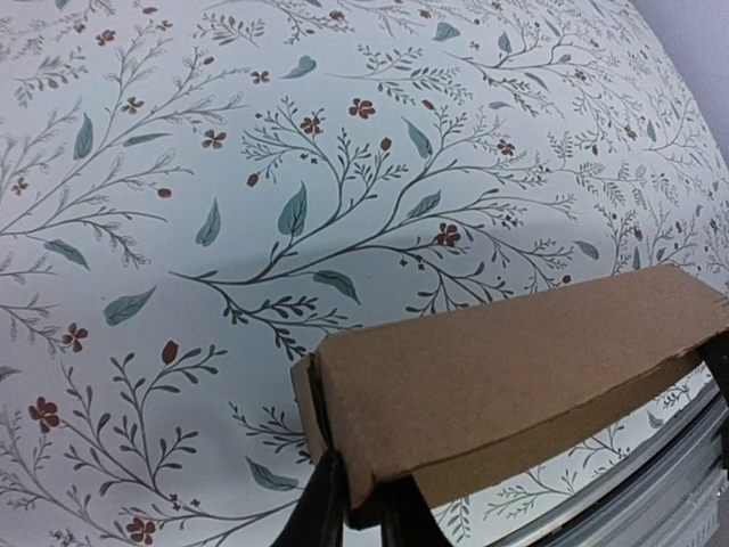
- How far apart sideways are the gripper tips and the cardboard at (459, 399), and in what direction?
- About 0.023 m right.
